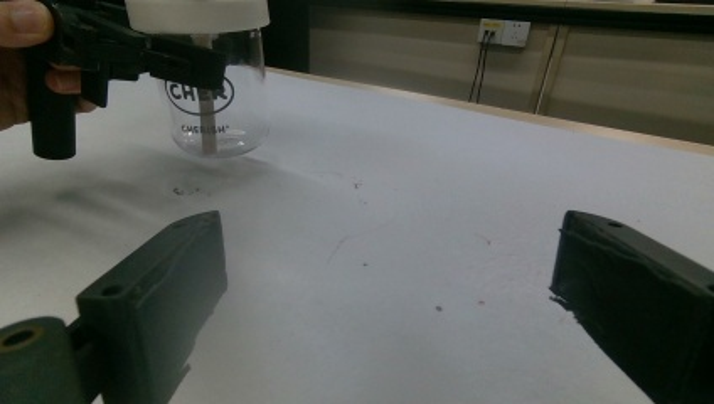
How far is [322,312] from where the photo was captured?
0.17 meters

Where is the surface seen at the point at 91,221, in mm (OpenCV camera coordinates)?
(-169, 13, 232)

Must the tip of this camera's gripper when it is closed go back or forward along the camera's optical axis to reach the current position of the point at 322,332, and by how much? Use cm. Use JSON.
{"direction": "forward", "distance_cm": 5.2}

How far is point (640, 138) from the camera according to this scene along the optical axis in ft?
1.26

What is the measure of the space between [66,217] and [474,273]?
0.26 meters

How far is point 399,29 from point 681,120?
3.416 ft

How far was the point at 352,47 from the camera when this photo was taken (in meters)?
1.60

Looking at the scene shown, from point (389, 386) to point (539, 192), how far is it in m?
0.20

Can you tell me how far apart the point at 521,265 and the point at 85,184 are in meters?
0.31

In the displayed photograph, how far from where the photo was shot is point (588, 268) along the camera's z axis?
0.08 metres

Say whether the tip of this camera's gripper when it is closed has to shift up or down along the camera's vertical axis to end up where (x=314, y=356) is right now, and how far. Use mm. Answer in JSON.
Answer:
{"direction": "down", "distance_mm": 58}

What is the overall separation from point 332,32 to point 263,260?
1603 millimetres

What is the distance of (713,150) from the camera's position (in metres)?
0.37

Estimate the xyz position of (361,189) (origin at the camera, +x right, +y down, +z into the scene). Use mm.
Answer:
(4, -9, 274)

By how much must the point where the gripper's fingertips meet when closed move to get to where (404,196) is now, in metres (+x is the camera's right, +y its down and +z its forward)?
(0.027, -0.010, 0.155)

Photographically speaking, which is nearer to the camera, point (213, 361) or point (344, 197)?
point (213, 361)

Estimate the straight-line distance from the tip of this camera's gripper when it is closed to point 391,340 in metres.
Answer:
0.07

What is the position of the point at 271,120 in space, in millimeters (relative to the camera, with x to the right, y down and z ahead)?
(-91, -88, 395)

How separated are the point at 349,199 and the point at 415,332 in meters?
0.12

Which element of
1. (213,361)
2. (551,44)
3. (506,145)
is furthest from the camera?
(551,44)

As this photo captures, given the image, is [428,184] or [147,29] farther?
[428,184]

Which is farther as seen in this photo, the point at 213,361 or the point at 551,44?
the point at 551,44

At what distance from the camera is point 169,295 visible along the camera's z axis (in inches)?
2.68

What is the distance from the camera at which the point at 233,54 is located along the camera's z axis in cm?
22.3

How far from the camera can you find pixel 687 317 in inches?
2.37

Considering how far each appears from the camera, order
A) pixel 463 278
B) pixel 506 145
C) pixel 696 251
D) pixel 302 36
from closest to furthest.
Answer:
pixel 463 278, pixel 696 251, pixel 506 145, pixel 302 36

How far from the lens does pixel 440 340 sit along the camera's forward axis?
161mm
